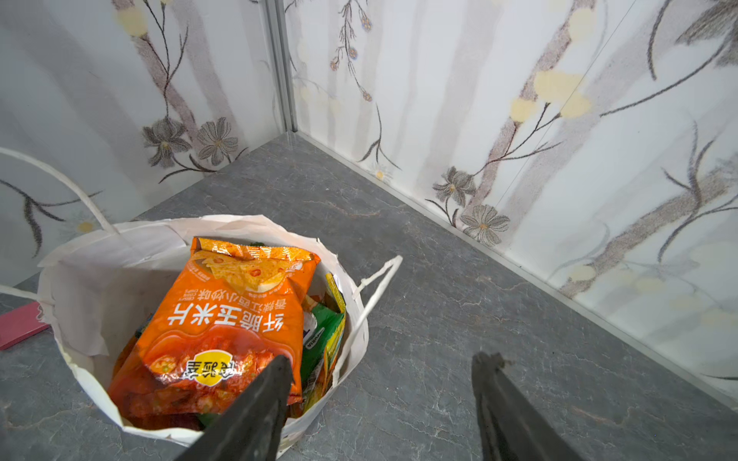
Operator: If the photo were rotated 360 degrees, which side would the orange snack packet at (223, 319) end up on, left or right?
[1] right
[2] left
Robot: [2] left
Operator: In a left-right flipped copy of this image, is the orange snack packet at (223, 319) to the right or left of the gripper?
[1] left
[2] right
Robot: [2] right
